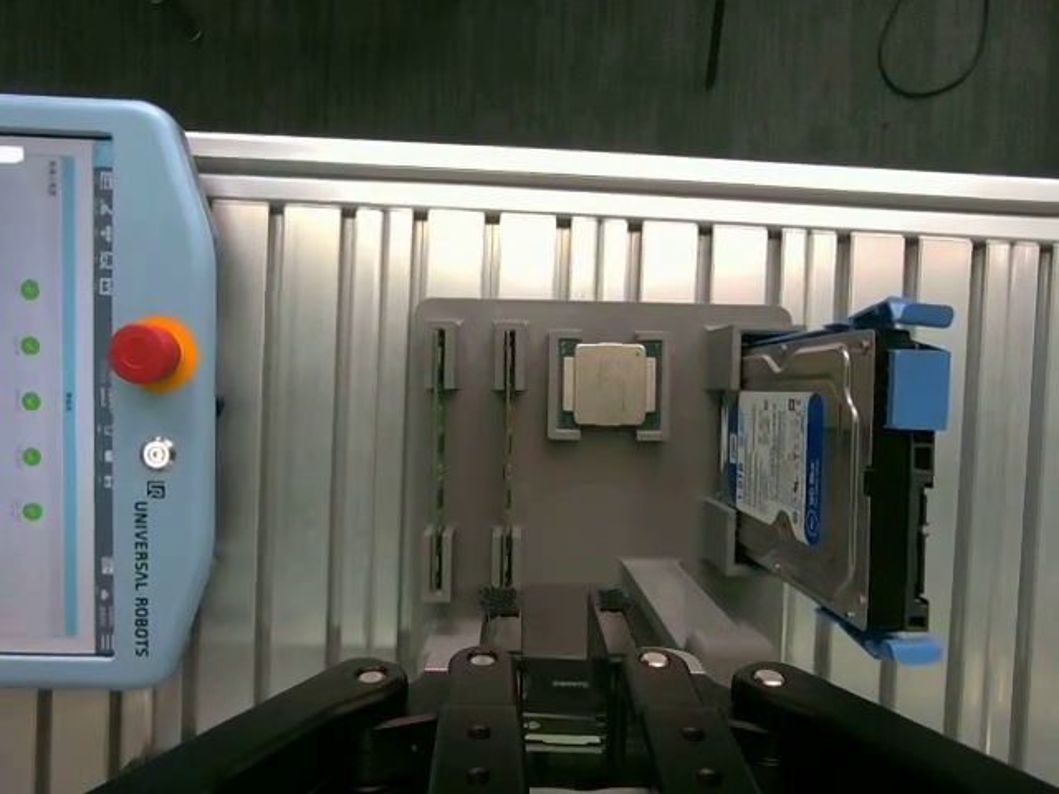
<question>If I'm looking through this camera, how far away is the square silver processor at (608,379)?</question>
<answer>About 34.4 cm.</answer>
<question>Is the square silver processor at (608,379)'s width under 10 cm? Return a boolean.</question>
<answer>true</answer>
